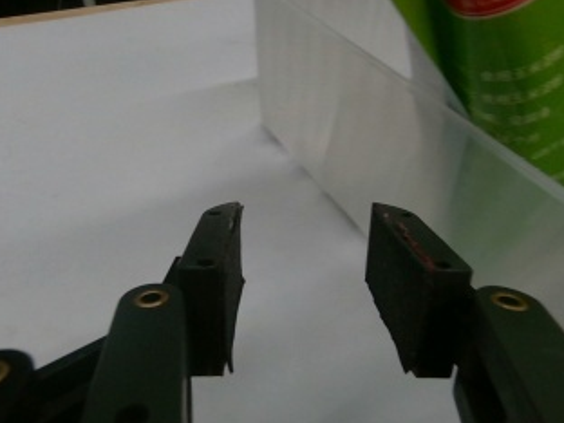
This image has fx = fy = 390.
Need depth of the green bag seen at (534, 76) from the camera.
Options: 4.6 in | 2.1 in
4.6 in
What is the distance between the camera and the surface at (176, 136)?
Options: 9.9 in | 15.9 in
9.9 in
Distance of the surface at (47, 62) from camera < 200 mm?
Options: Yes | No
No
